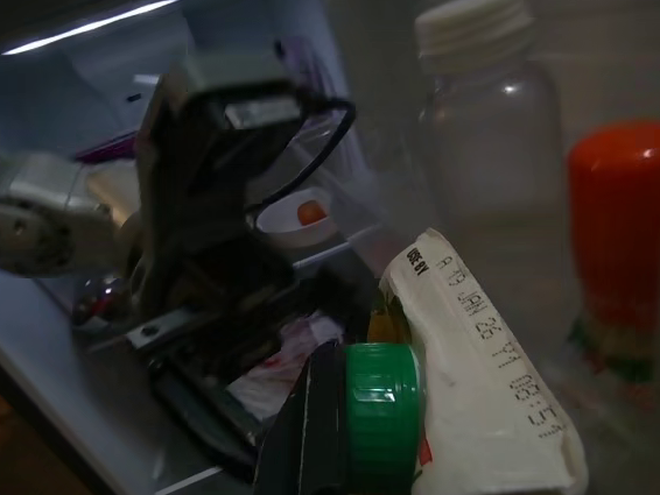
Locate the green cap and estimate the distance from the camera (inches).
(381, 417), 2.9in
